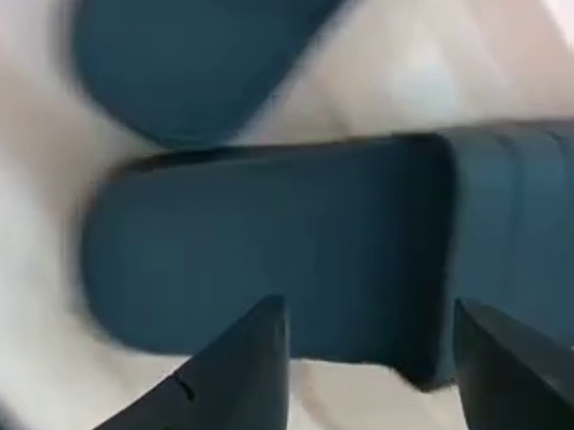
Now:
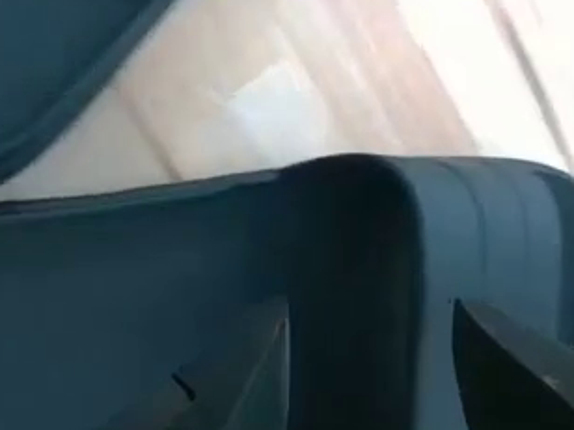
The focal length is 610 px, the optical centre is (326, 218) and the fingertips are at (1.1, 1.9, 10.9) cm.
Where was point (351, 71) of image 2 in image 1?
[481, 47]
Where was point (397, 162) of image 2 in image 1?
[455, 142]
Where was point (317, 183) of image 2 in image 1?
[404, 151]
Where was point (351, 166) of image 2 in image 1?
[425, 142]
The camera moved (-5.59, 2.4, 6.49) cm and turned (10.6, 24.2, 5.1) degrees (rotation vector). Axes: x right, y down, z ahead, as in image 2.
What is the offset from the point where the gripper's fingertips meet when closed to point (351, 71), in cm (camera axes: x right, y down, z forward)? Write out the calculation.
Same point in image 1: (481, 47)
Lens distortion: small
With the camera's turn undone = (481, 47) rotated by (-10.6, -24.2, -5.1) degrees = (208, 166)
Parallax in x = 208 - 351 = -143 px
Pixels from centre = 208 - 326 = -118 px
Depth = (focal length * move right - pixels from centre * move ahead) / parallax = (610 * (-5.59) - (-118) * 6.49) / (-143) = (-3409.9 - (-765.82)) / (-143) = -2644.08 / (-143) = 18.5 cm
Right of the camera = (x - centre x) * depth / focal length = (351 - 326) * 18.5 / 610 = 0.8 cm
Down from the camera = (y - centre y) * depth / focal length = (71 - 218) * 18.5 / 610 = -4.5 cm
Offset = (right, down, depth) - fingertips = (0.8, -4.5, 18.5) - (1.1, 1.9, 10.9) = (-0.3, -6.4, 7.6) cm
Would closing now pinch that exact spot? no
